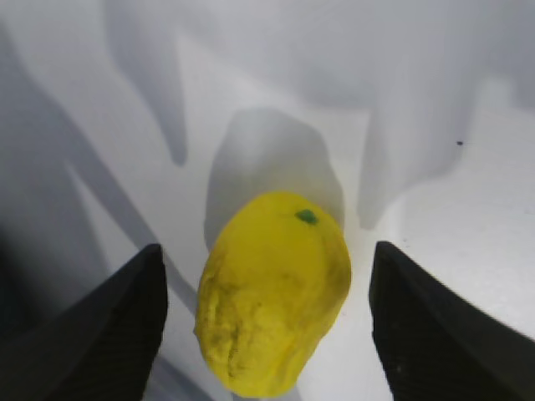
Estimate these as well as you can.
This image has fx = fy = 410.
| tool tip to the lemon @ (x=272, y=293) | 0.3 in |
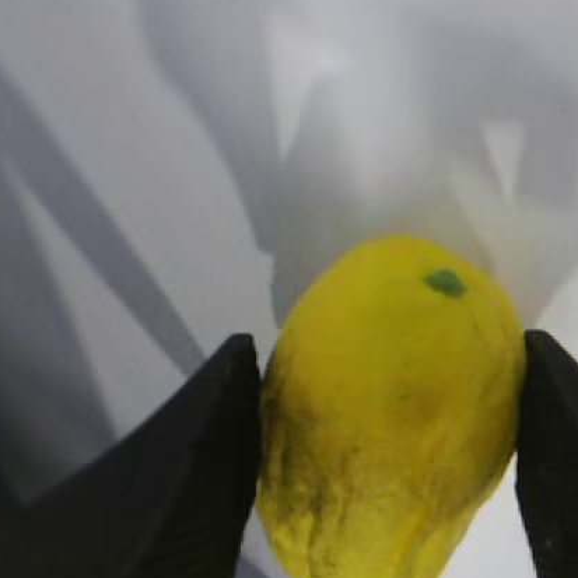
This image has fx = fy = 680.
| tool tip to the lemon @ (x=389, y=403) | 0.6 in |
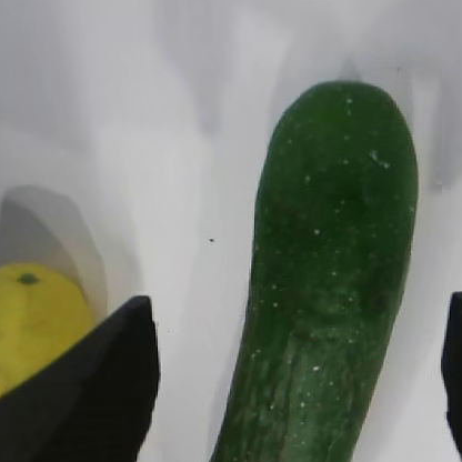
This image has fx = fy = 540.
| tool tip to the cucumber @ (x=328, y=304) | 0.6 in |
